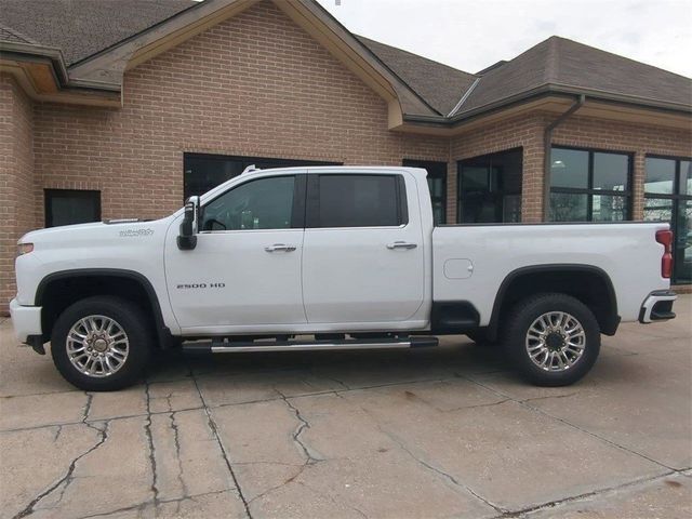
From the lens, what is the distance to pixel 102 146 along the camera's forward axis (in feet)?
30.8

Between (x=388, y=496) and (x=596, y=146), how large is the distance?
954cm

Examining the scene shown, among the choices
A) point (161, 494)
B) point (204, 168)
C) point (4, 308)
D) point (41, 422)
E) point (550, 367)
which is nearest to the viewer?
point (161, 494)

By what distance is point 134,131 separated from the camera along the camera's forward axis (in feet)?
31.3

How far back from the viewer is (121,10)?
12.4 m

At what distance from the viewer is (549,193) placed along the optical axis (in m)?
10.2

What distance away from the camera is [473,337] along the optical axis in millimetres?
6500

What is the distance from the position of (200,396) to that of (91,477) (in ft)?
5.22

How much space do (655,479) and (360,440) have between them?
1.93 m

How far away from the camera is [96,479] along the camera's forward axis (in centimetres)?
341

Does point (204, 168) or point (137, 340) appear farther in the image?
point (204, 168)

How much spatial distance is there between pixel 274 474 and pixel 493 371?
10.4 ft

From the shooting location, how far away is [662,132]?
1151 centimetres

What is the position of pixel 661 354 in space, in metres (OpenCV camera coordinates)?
(3.87, 1.16, 6.80)

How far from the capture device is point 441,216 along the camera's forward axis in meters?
12.4

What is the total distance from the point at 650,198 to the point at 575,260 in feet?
26.2

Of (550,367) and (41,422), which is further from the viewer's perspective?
(550,367)

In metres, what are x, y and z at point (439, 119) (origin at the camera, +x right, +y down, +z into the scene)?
(1.88, -2.82, 11.15)

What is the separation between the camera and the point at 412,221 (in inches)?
203

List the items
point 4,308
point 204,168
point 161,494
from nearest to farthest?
point 161,494, point 4,308, point 204,168

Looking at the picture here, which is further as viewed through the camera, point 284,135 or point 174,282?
point 284,135

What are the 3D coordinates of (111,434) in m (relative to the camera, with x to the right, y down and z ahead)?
(-1.73, 1.29, 4.11)

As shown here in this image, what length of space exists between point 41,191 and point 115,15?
16.8ft
